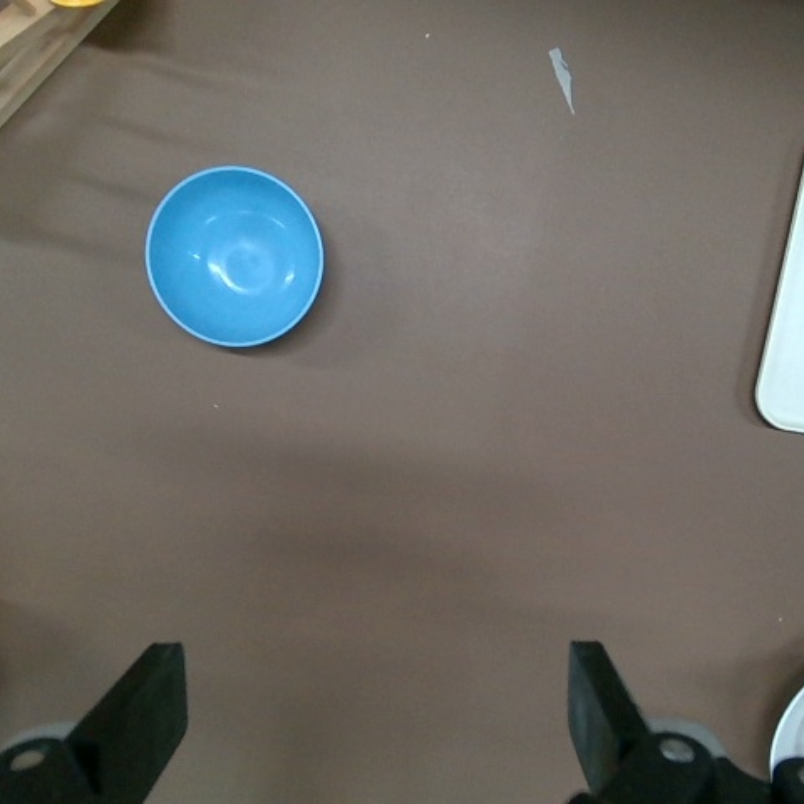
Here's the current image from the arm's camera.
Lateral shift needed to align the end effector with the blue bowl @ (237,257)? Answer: left 14.0cm
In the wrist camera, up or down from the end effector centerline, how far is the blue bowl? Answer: up 15.4cm
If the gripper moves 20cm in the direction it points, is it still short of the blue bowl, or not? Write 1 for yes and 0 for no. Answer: 1
